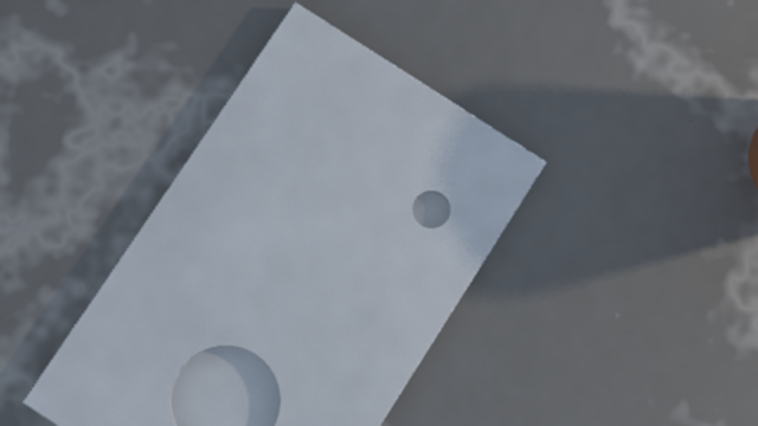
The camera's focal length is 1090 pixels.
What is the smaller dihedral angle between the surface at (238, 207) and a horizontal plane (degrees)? 0
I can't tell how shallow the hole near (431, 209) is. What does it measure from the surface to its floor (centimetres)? 0.6
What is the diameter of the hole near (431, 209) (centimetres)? 1.7
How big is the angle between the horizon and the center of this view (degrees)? 83
